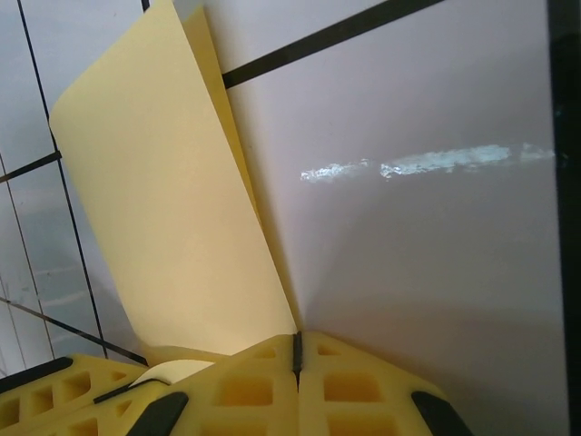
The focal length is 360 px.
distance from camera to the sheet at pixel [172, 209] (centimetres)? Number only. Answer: 11.2
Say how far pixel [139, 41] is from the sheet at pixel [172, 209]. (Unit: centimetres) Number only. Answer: 4.8
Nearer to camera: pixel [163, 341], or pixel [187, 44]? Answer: pixel [187, 44]
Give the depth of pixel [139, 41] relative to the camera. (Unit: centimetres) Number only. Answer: 9.7
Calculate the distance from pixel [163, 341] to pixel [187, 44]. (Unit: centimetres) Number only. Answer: 11.0
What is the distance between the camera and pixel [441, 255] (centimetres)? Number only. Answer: 6.8
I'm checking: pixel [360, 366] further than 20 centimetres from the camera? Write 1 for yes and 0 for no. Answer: 0
